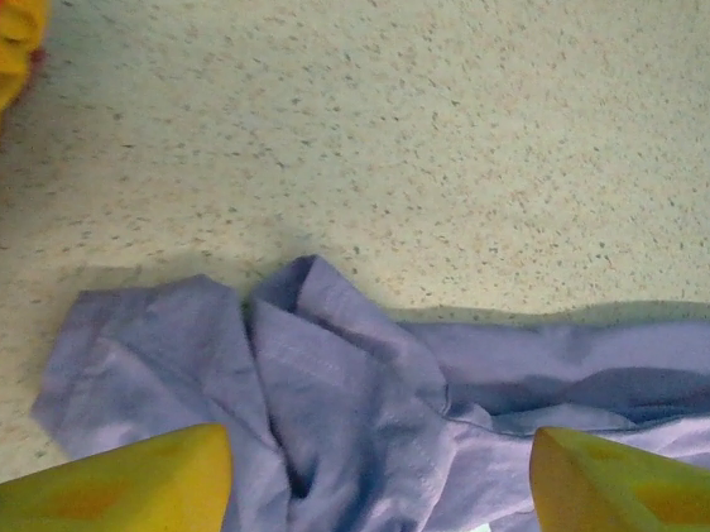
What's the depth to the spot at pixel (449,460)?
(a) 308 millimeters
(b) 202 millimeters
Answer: (b)
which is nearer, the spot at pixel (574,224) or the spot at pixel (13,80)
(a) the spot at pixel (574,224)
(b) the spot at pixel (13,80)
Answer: (b)
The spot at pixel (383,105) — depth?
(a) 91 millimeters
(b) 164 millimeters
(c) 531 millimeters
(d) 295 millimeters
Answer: (d)
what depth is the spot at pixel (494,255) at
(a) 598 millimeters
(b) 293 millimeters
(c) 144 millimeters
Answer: (b)
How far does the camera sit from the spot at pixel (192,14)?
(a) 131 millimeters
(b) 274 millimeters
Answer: (b)
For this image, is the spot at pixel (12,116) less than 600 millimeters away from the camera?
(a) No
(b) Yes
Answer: (b)
